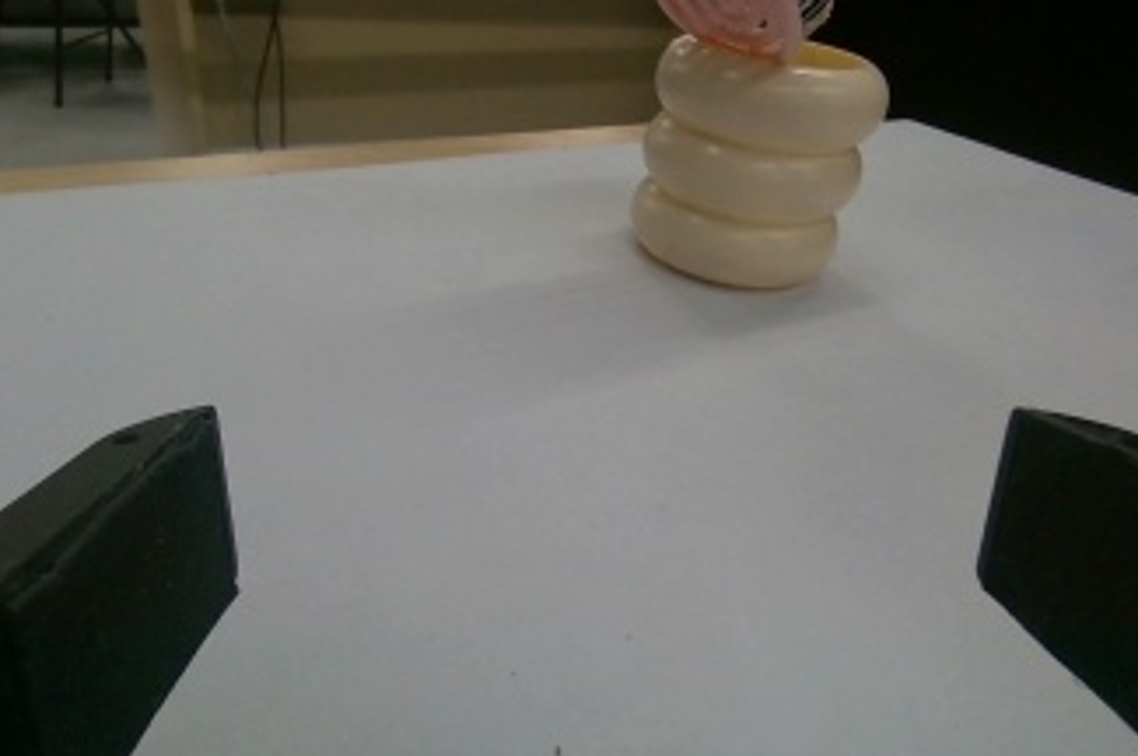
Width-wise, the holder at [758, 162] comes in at 9.9 cm.
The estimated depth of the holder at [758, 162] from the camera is 32.8 cm.
